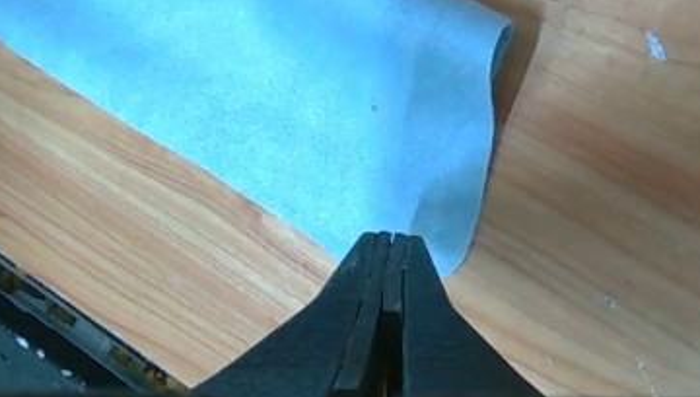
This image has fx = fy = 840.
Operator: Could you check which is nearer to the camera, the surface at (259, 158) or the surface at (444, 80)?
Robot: the surface at (444, 80)
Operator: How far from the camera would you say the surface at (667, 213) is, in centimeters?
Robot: 12.8 cm
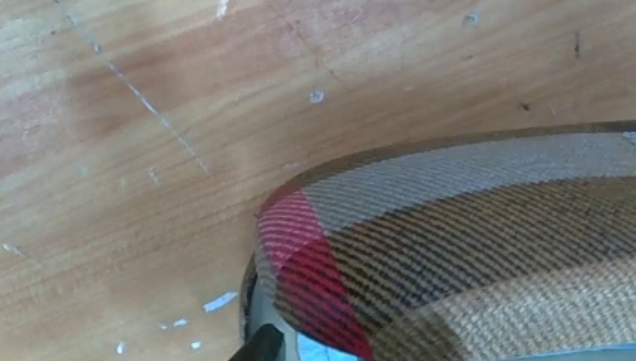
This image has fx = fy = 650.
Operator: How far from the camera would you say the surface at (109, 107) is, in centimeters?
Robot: 13.6 cm
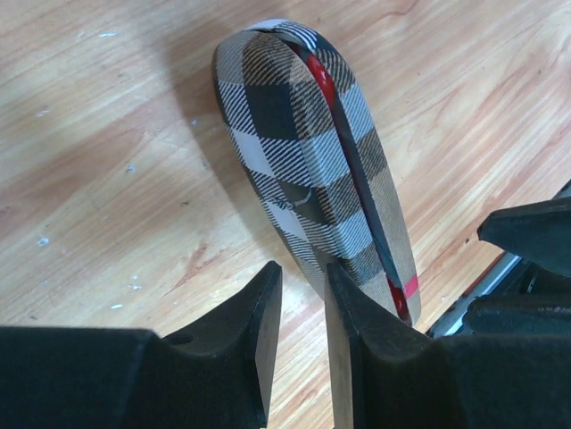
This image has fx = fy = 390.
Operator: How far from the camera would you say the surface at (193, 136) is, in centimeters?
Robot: 15.5 cm
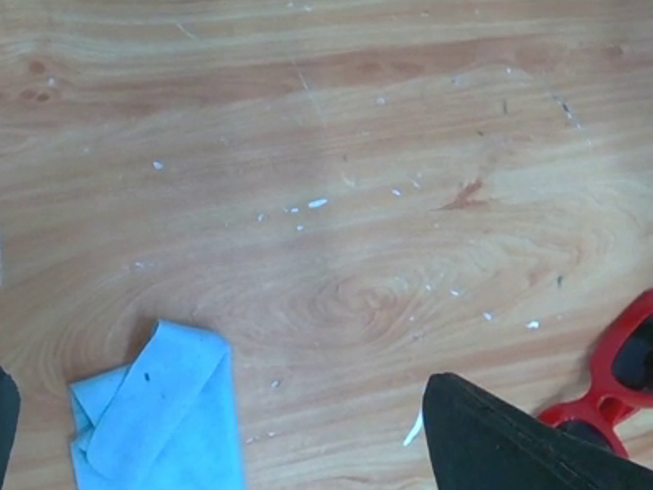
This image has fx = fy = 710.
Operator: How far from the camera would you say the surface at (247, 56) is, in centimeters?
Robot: 29.5 cm
